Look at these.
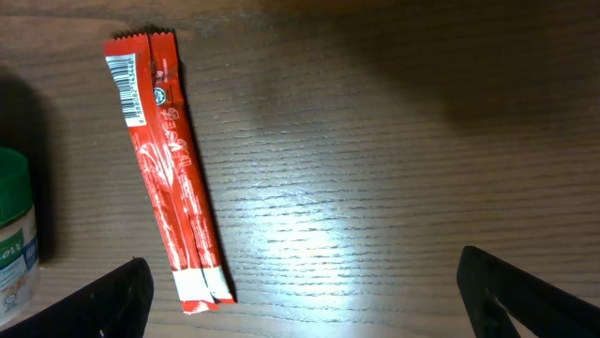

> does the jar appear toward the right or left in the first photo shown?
Left.
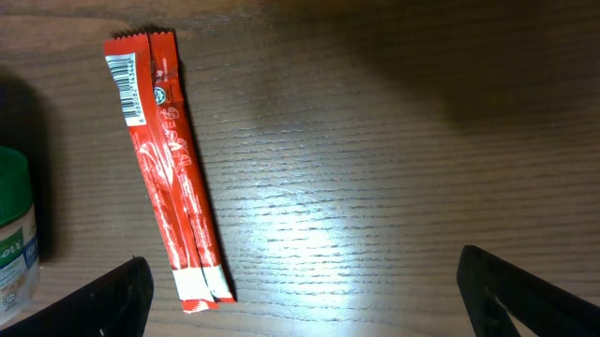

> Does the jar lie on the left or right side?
Left.
